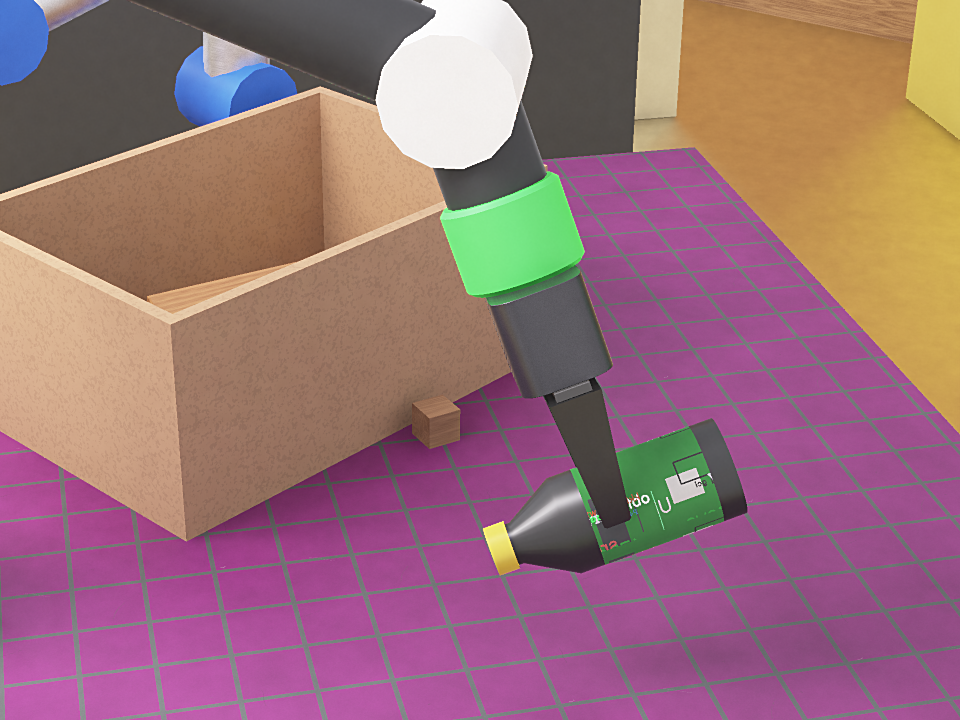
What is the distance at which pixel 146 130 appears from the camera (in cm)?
205.8

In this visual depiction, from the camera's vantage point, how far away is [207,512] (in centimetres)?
130.7

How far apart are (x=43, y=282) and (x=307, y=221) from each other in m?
0.379

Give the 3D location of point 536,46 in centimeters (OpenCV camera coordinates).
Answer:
(6.4, -35.7, 212.2)

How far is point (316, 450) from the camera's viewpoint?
4.507ft

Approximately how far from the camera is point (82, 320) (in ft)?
4.244

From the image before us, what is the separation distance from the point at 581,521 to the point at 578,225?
0.728 meters

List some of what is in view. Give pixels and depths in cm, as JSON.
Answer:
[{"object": "block", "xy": [436, 421], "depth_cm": 140.8}]

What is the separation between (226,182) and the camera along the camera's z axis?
156.2cm

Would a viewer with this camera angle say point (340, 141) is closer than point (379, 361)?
No

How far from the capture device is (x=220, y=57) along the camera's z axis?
1610 mm

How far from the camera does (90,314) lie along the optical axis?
1284 millimetres

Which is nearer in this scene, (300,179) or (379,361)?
(379,361)

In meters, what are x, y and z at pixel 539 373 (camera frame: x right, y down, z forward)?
(0.033, 0.008, 1.044)

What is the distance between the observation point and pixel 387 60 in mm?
1029

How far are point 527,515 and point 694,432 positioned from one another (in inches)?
4.36

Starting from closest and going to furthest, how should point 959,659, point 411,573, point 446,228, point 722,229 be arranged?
point 446,228
point 959,659
point 411,573
point 722,229

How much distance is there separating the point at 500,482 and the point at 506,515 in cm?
4.5
